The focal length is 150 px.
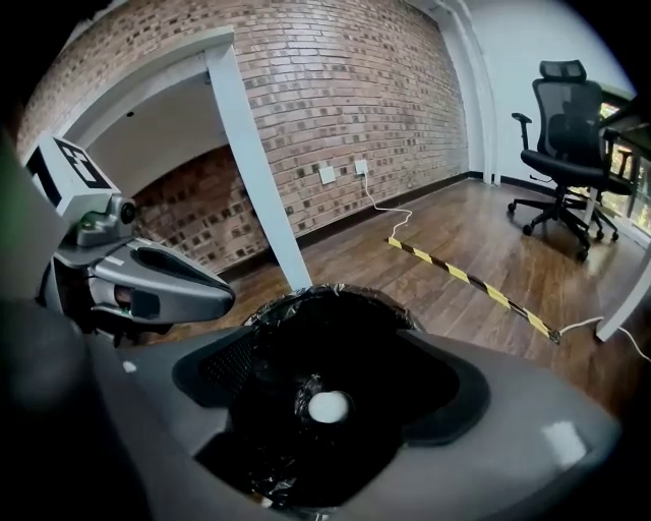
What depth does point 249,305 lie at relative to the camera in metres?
0.62

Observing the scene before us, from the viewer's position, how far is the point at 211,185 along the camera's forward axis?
598 mm

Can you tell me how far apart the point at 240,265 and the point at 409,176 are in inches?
54.05

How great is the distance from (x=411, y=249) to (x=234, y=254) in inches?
35.72

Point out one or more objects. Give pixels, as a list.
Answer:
- cup [329, 407]

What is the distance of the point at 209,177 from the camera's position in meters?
0.58

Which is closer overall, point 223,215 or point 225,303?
point 225,303

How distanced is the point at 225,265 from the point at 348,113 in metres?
1.12

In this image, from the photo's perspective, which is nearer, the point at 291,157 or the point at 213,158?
the point at 213,158

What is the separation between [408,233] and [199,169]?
1.10 m

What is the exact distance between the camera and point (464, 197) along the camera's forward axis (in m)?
1.02

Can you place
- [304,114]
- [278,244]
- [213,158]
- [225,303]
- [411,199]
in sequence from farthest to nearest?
[411,199], [304,114], [213,158], [278,244], [225,303]

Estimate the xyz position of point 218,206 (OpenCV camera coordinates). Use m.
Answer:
(-0.516, -0.238, 0.649)

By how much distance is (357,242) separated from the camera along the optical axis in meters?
0.84

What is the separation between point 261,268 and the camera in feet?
2.80

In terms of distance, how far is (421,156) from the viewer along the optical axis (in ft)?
3.45

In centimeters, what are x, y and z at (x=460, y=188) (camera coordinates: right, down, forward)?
(141.7, -69.0, 122.6)

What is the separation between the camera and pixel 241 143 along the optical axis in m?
0.19
